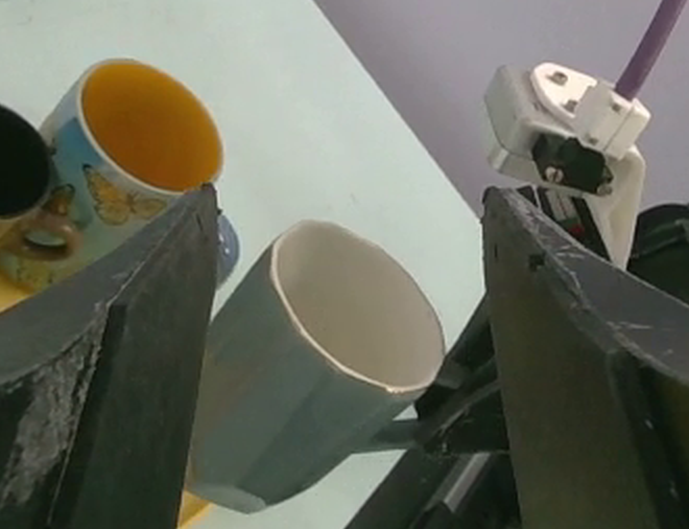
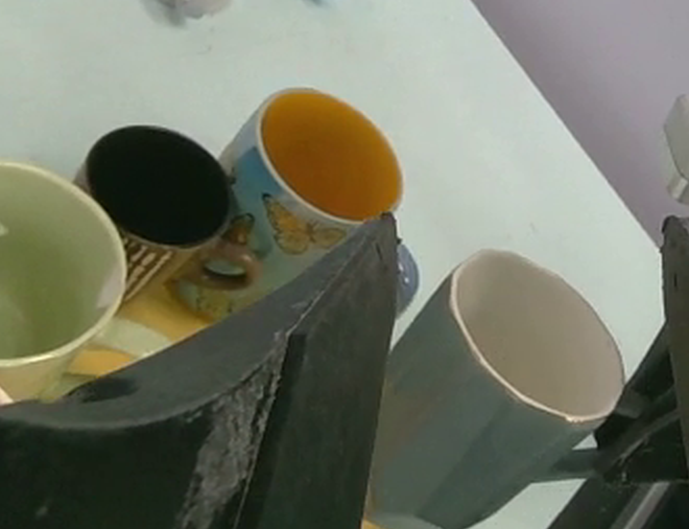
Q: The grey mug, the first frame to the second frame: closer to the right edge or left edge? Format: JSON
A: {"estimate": "right edge"}
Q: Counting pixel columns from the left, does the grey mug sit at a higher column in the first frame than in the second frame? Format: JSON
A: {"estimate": "no"}
